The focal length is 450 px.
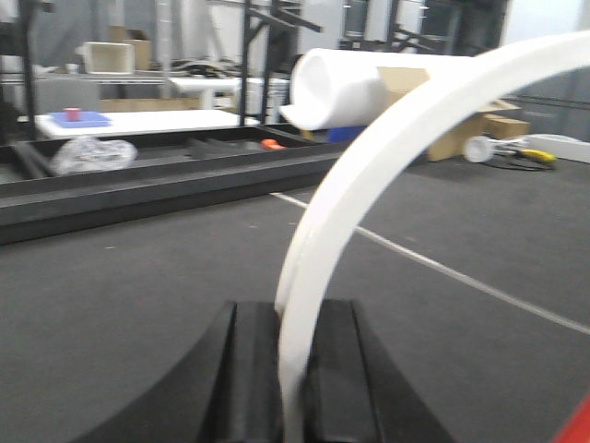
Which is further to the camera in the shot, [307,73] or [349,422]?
[307,73]

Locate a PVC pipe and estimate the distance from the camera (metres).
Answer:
[369,161], 0.108 metres

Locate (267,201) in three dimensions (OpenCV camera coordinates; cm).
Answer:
(-4.5, 0.2, 122.7)

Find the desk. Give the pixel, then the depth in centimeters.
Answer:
(121,278), 80.1 centimeters

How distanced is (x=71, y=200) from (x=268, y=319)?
36.97 inches

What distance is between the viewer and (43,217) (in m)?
0.935

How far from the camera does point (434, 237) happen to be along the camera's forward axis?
105.4 centimetres

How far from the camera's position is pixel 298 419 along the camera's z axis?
9.1 cm

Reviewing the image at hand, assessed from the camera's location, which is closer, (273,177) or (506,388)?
(506,388)

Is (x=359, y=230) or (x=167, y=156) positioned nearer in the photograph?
(x=359, y=230)

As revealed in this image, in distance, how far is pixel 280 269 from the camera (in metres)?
0.862

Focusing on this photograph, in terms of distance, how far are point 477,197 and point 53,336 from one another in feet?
3.827

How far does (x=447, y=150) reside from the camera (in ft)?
5.935

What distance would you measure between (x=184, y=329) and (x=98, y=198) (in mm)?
439

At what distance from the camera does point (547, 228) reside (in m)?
1.141

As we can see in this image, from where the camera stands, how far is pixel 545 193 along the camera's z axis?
4.696 feet

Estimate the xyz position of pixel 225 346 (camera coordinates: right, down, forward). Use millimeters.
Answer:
(-13, 31, 97)

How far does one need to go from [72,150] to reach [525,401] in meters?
1.177

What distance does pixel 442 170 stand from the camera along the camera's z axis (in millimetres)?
1645
